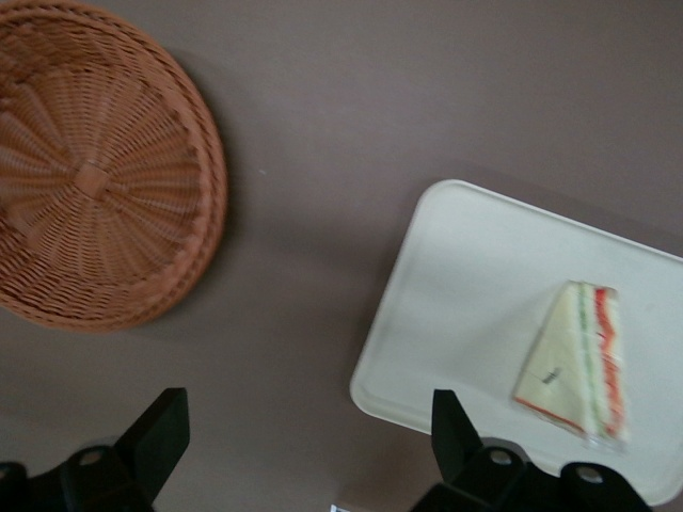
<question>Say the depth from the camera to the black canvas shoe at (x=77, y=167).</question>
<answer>Not found.</answer>
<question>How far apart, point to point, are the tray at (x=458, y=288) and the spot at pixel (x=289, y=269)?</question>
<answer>17.4 centimetres.</answer>
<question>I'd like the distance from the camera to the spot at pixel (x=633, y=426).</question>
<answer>44.3 centimetres.</answer>
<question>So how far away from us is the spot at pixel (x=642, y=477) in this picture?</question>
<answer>45.5 centimetres.</answer>
